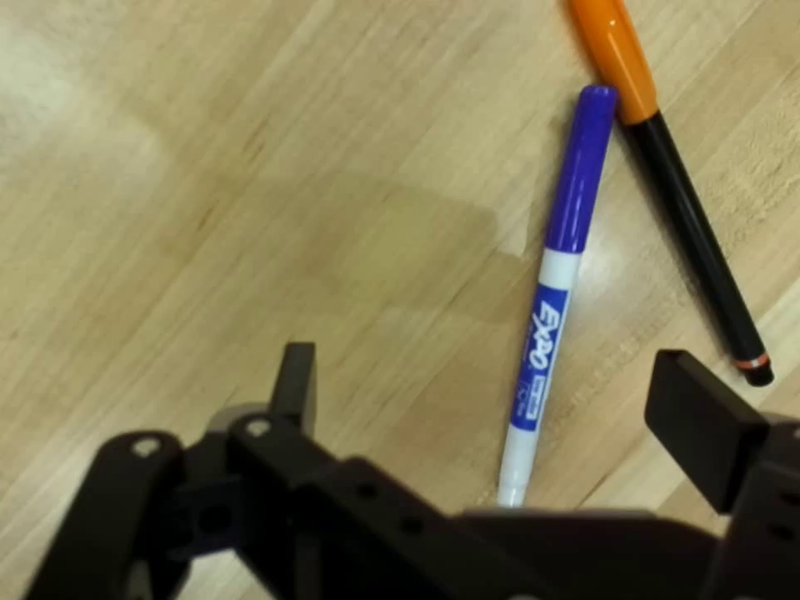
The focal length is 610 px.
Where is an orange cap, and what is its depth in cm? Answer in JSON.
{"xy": [607, 30], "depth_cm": 16.4}
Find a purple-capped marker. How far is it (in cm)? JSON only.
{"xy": [592, 122], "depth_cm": 16.8}
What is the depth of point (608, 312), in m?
0.198
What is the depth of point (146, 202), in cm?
16.5
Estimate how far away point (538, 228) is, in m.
0.185
